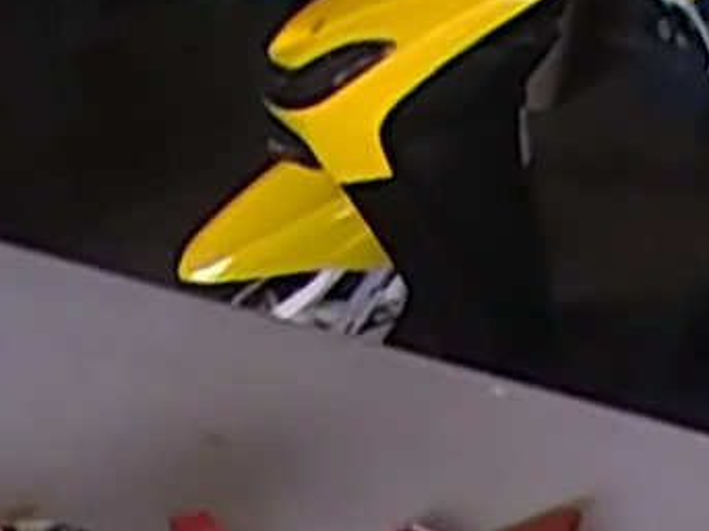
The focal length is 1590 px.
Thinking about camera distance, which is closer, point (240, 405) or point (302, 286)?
point (240, 405)

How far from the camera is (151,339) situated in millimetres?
1104

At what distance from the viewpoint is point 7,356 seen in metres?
1.074

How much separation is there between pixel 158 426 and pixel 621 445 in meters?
0.327

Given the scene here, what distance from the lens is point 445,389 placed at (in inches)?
44.41

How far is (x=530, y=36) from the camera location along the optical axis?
200.1cm

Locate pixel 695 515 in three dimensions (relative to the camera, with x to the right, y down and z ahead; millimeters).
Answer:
(227, 167, 1056)

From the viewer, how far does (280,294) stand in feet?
7.240

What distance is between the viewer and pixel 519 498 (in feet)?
3.410

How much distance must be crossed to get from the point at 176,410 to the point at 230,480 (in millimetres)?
73

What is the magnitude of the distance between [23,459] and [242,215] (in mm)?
986

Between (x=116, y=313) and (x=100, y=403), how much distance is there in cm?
8.1

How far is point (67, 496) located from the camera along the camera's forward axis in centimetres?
98.0

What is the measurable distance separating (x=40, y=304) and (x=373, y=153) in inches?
35.10

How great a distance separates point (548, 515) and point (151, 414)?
10.78 inches

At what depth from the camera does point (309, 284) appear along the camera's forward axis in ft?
7.202

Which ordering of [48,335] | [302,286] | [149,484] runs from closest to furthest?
[149,484]
[48,335]
[302,286]

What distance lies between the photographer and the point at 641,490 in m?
1.074

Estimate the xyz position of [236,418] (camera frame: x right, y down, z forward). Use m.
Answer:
(-0.079, 0.103, 1.065)

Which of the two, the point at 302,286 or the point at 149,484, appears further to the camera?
the point at 302,286

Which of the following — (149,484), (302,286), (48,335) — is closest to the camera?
(149,484)

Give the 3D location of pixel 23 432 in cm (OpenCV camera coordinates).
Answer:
(-22.1, 11.2, 106.2)

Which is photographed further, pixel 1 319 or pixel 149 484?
pixel 1 319
